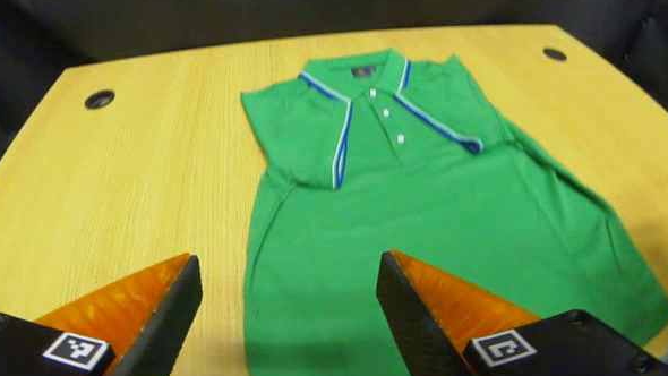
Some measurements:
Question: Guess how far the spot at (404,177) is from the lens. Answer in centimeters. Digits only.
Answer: 36.1

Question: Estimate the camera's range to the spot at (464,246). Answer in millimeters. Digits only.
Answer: 303

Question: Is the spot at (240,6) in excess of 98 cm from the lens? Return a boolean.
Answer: false

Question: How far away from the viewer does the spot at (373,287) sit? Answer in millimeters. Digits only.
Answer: 281

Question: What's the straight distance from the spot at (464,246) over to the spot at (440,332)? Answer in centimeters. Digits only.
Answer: 22.2

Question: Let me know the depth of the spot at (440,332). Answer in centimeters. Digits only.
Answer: 9.7

